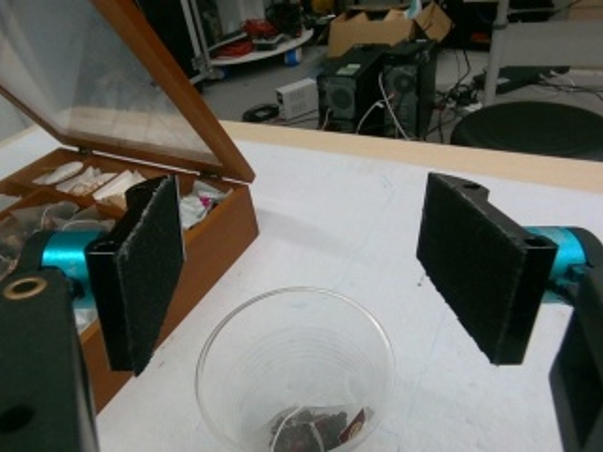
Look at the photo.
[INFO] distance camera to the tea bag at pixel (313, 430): 0.171 meters
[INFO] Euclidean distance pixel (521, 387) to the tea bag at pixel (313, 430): 0.122 meters
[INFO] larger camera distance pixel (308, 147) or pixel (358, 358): pixel (308, 147)
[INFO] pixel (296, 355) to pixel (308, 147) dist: 0.341 meters
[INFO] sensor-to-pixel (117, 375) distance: 0.241 meters
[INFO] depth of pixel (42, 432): 0.044 meters
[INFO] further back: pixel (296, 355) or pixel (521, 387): pixel (521, 387)
